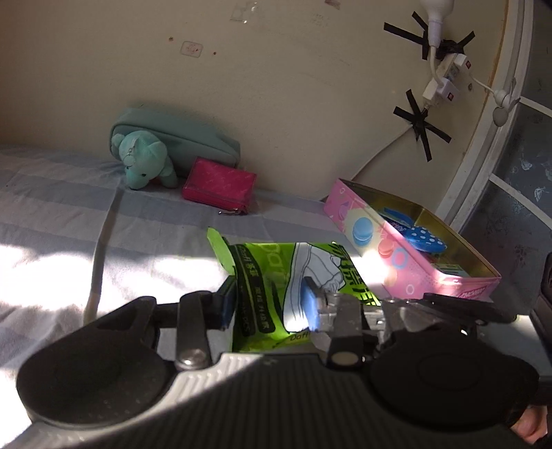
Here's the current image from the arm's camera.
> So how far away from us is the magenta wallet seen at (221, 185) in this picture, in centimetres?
34.8 centimetres or so.
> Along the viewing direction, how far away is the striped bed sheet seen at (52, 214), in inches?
Looks like 8.0 inches.
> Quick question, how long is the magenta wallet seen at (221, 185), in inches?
Approximately 3.6 inches.
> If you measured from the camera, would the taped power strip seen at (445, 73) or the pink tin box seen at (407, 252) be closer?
Closer: the pink tin box
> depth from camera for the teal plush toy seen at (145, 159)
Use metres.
It's roughly 0.279 metres from the lens.
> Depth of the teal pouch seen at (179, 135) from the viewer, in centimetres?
The teal pouch seen at (179, 135) sits about 33.5 centimetres away.
